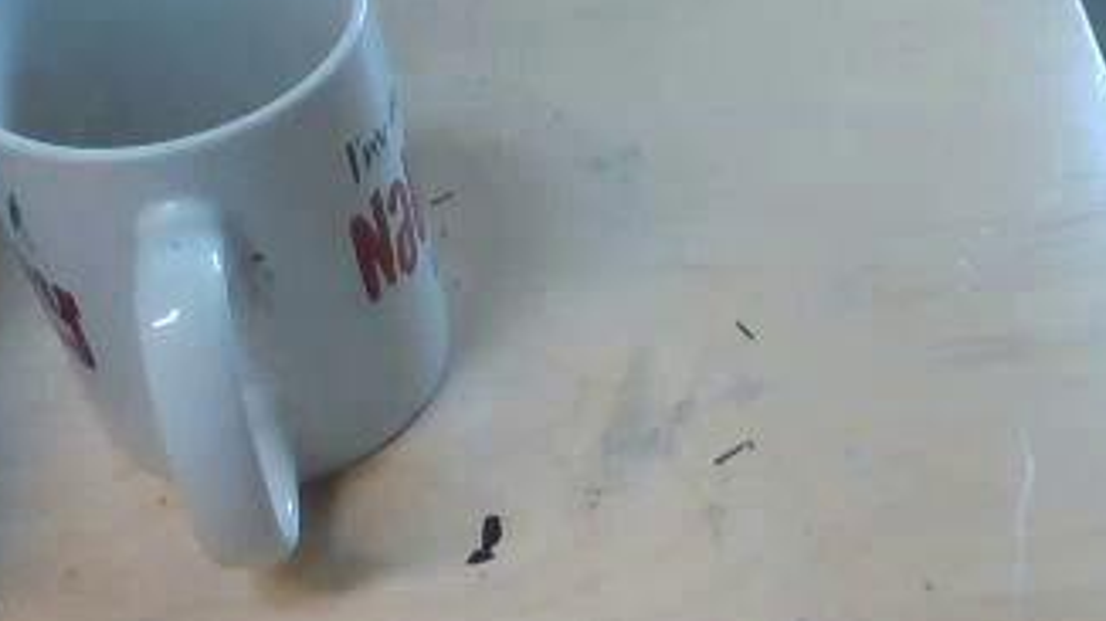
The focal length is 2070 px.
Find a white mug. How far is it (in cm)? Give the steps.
Location: (161, 76)
Edges: (40, 298), (402, 145)
Apparent size = √((402 - 40)² + (298 - 145)²) = 393 px
True size ≈ 7.7 cm
Depth = focal length · true size / apparent size = 2070 · 7.7 / 393 = 40.6 cm
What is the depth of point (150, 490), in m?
0.450
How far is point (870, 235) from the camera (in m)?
0.490
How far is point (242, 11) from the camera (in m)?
0.439
